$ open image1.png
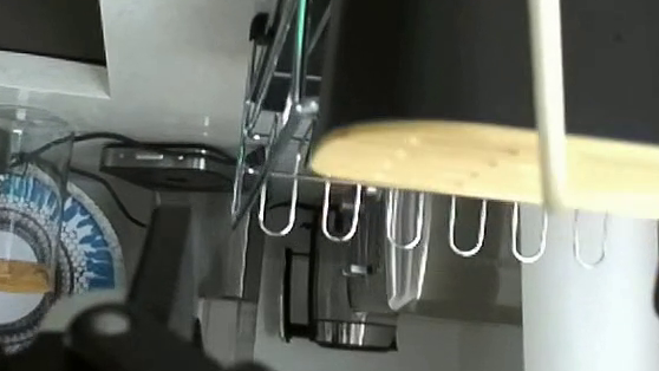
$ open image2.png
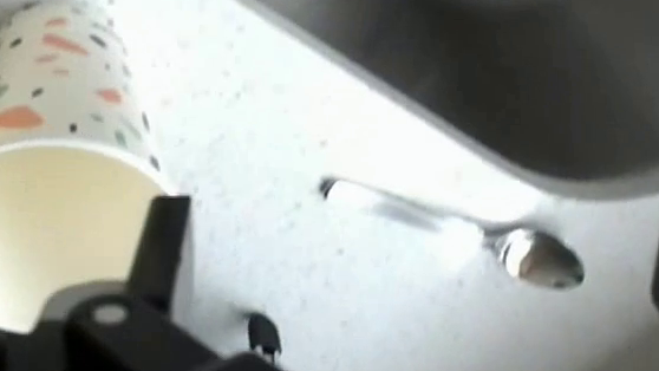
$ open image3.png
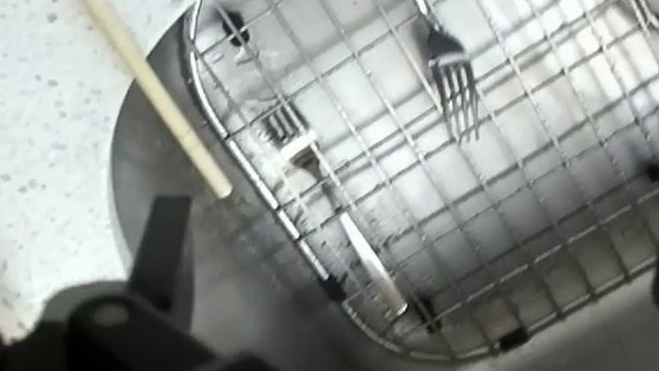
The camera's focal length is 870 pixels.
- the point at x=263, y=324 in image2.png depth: 49.8 centimetres.
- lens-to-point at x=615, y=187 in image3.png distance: 62.2 centimetres.
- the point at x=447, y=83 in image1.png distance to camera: 18.4 centimetres.
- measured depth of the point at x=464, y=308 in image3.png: 64.3 centimetres.
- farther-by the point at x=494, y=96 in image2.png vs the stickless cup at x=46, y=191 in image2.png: 23.9 centimetres.
